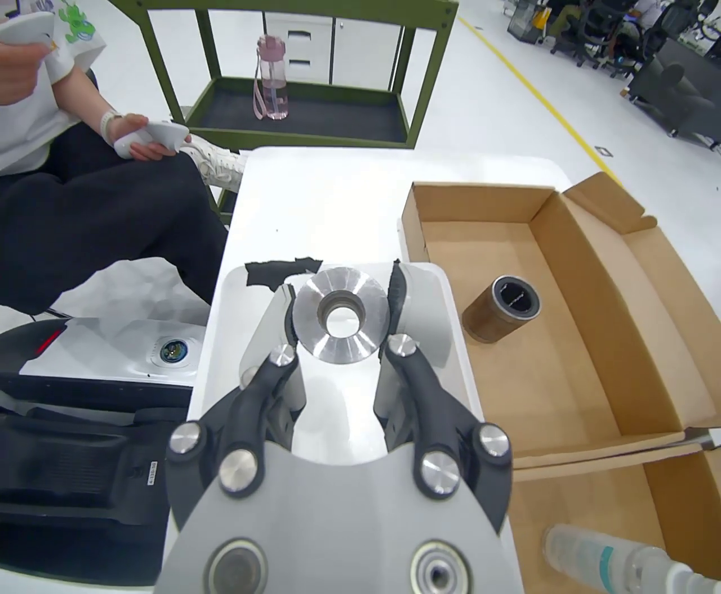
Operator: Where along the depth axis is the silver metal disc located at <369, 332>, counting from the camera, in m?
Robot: Roughly 0.110 m from the viewpoint.
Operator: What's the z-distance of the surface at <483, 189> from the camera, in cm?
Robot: Close to 35.4 cm.
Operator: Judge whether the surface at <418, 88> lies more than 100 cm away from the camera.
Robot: yes
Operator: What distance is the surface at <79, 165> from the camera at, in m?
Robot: Around 0.465 m.
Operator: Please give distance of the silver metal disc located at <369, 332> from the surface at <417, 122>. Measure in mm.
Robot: I get 750 mm.
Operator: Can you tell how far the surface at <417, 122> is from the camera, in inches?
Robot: Close to 27.3 in.
